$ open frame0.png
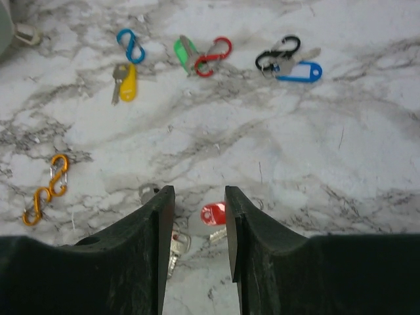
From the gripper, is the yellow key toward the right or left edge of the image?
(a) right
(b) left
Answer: b
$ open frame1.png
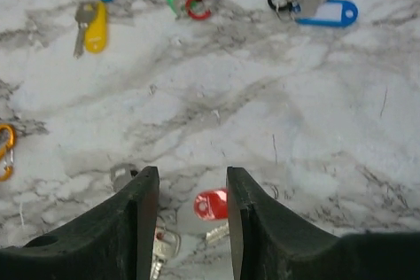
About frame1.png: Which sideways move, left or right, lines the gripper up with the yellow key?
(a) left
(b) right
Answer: a
